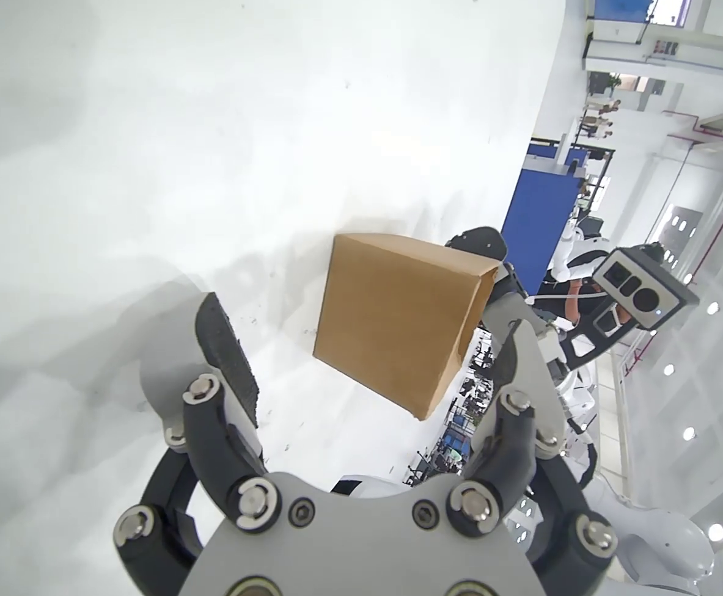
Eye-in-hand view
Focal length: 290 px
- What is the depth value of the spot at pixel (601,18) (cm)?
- 380.0 cm
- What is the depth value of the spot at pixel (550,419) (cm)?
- 8.0 cm
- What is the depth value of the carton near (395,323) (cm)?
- 15.5 cm
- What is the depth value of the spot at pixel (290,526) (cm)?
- 5.5 cm
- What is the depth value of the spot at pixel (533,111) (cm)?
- 46.9 cm
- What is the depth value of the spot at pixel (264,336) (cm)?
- 14.4 cm
